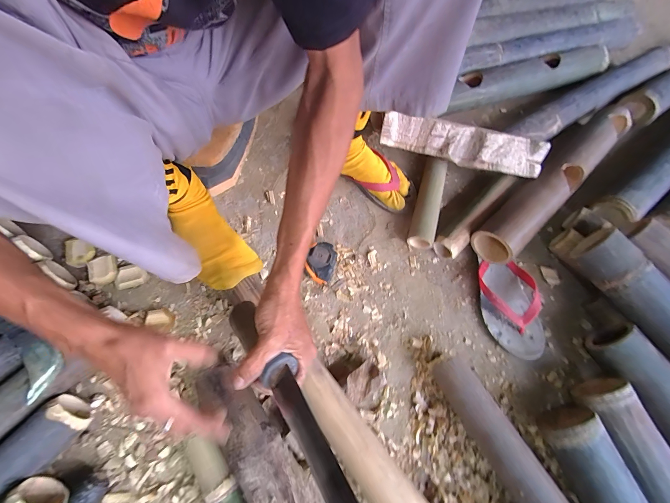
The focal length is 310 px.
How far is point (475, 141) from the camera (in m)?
0.571
